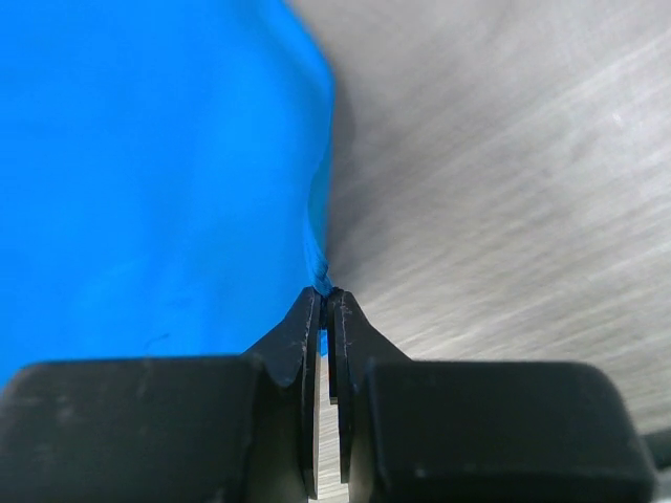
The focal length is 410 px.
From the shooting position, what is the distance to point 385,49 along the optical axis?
161mm

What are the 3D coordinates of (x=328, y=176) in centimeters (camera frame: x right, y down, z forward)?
(-0.4, -3.4, 18.6)

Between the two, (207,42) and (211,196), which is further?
(211,196)

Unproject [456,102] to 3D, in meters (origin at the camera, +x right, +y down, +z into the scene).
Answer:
(0.047, -0.059, 0.161)

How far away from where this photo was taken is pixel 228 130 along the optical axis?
17.4cm

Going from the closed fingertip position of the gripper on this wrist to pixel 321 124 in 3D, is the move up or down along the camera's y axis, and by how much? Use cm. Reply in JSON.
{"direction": "up", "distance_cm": 7.1}

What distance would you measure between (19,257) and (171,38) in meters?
0.130

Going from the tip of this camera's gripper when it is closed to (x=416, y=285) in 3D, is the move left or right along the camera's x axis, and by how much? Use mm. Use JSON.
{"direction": "right", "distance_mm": 41}

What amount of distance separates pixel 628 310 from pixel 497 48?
0.396 feet

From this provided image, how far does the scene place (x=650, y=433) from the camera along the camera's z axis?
0.100ft

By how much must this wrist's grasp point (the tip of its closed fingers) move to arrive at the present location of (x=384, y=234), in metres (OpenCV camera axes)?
(0.025, -0.026, 0.041)

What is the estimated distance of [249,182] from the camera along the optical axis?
0.180 m

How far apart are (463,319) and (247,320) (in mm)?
101

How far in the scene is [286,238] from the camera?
182 millimetres

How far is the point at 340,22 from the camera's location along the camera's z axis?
16.2 cm

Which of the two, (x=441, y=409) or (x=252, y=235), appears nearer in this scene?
(x=441, y=409)

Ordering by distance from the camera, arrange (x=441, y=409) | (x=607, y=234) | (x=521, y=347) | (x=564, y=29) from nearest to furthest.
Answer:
(x=441, y=409), (x=564, y=29), (x=607, y=234), (x=521, y=347)

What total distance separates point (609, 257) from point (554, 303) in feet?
0.096

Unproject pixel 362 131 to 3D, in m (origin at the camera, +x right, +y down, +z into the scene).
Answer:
(0.011, -0.051, 0.176)

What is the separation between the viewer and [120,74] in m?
0.163

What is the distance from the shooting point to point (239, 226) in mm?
185

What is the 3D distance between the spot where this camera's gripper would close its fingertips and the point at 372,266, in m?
0.054

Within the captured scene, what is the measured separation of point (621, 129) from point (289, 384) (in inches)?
6.07

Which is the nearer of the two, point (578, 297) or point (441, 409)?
point (441, 409)

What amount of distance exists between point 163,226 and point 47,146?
0.187 ft

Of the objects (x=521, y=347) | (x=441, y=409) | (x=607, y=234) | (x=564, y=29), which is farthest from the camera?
(x=521, y=347)

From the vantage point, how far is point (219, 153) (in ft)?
0.581
